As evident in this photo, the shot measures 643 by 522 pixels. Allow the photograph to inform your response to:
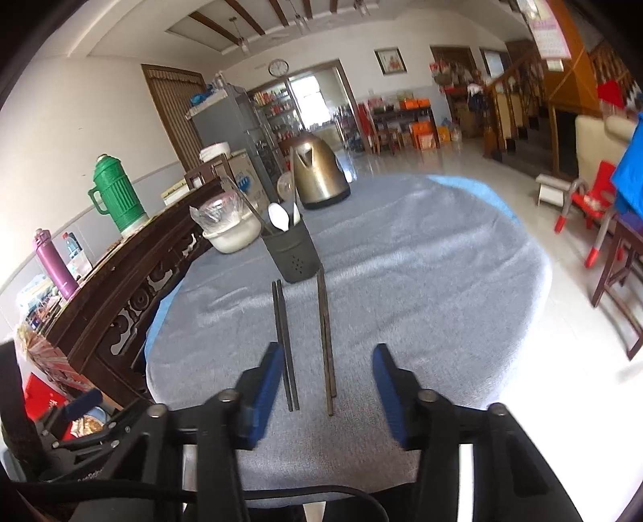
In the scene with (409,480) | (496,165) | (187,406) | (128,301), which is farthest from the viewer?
(496,165)

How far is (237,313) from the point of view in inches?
16.70

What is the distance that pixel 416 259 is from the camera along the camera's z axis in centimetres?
37.3

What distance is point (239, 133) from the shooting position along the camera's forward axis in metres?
2.48

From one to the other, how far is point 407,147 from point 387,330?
4.47 m

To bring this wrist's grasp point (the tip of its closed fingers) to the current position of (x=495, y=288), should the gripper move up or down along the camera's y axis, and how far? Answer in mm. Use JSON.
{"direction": "up", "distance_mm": 29}

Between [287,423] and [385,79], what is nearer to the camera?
[287,423]

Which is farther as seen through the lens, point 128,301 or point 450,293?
point 128,301

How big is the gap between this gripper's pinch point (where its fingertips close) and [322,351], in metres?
0.17

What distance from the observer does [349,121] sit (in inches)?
158.63

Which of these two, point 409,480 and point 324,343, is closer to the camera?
point 409,480

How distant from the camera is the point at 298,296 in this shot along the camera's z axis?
0.40 meters

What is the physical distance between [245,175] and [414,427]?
2.67m

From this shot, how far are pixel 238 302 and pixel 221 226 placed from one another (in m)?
0.27

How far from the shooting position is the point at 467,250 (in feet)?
1.15

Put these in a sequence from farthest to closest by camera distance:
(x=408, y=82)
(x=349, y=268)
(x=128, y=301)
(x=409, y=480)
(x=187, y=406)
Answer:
(x=408, y=82)
(x=128, y=301)
(x=349, y=268)
(x=187, y=406)
(x=409, y=480)

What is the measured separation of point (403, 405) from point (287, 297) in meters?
0.35

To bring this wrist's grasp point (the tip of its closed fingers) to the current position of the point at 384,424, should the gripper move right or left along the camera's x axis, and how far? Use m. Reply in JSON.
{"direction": "right", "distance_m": 0.055}

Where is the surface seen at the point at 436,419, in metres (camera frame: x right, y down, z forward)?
(0.035, 0.044, 0.064)

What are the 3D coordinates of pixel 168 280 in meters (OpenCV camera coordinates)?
(-0.485, -0.009, 0.651)

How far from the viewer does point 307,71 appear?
128.51 inches

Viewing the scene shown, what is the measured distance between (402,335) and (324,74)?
5081 mm

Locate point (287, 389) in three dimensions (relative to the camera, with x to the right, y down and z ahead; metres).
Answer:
(-0.044, 0.125, 0.268)

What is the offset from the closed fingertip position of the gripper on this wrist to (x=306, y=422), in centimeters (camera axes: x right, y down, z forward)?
(-2.2, 11.1, 10.1)

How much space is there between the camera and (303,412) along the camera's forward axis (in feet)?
0.79

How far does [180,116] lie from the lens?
2.12m

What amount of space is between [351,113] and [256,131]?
2148 millimetres
